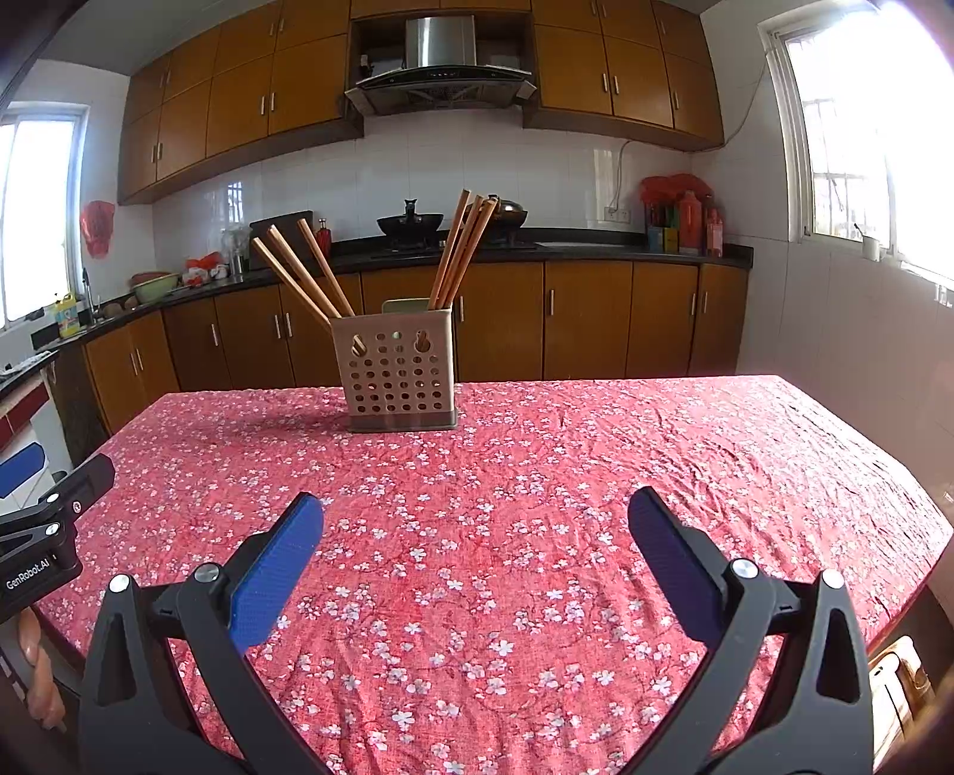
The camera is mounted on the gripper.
Input: Could a parallel gripper set to 10 in close around the perforated utensil holder at pixel column 395, row 359? True or false?
Output: True
Input: How far is the red floral cloth at pixel column 478, row 614 from where the picture was taken?
Output: 8 in
Input: the tapered wooden chopstick at pixel column 465, row 195 vs the perforated utensil holder at pixel column 395, row 359, which is further away
Output: The perforated utensil holder
